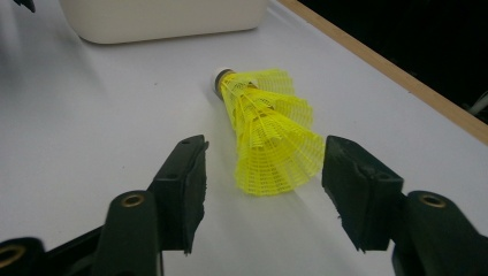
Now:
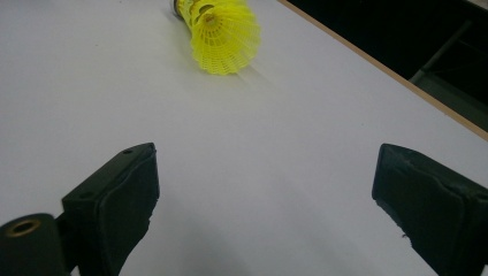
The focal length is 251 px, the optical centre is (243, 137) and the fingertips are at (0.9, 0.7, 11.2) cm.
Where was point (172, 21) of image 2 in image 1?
[211, 101]
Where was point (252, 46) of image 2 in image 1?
[312, 157]
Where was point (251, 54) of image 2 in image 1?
[312, 170]
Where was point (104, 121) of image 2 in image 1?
out of view
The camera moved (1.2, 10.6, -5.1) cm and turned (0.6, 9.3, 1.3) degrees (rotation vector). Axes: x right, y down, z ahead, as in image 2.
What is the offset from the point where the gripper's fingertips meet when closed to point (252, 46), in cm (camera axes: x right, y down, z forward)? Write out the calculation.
Match in image 1: (312, 157)
Lens distortion: small
Corrected for the turn = (312, 157) rotated by (-0.6, -9.3, -1.3) degrees = (270, 158)
Shift in y = 158 − 46 = 112 px
Pixels from centre = 158 − 137 = 21 px
Depth = (focal length × move down − pixels from centre × move ahead) / shift = (251 × 10.6 − 21 × (-5.1)) / 112 = (2660.6 − (-107.1)) / 112 = 2767.7 / 112 = 24.7 cm
Right of the camera = (x − centre x) × depth / focal length = (252 − 243) × 24.7 / 251 = 0.9 cm
Down from the camera = (y − centre y) × depth / focal length = (46 − 137) × 24.7 / 251 = -9.0 cm
From the fingertips = (right, down, depth) − fingertips = (0.9, -9.0, 24.7) − (0.9, 0.7, 11.2) = (0.0, -9.7, 13.5) cm
Between the fingers? no
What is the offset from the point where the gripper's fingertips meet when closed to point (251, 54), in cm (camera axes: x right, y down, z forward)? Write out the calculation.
Match in image 1: (312, 170)
Lens distortion: small
Corrected for the turn = (312, 170) rotated by (-0.6, -9.3, -1.3) degrees = (270, 171)
Shift in y = 171 − 54 = 117 px
Pixels from centre = 171 − 137 = 34 px
Depth = (focal length × move down − pixels from centre × move ahead) / shift = (251 × 10.6 − 34 × (-5.1)) / 117 = (2660.6 − (-173.4)) / 117 = 2834 / 117 = 24.2 cm
Right of the camera = (x − centre x) × depth / focal length = (251 − 243) × 24.2 / 251 = 0.8 cm
Down from the camera = (y − centre y) × depth / focal length = (54 − 137) × 24.2 / 251 = -8.0 cm
From the fingertips = (right, down, depth) − fingertips = (0.8, -8.0, 24.2) − (0.9, 0.7, 11.2) = (-0.1, -8.7, 13.0) cm
Between the fingers? no
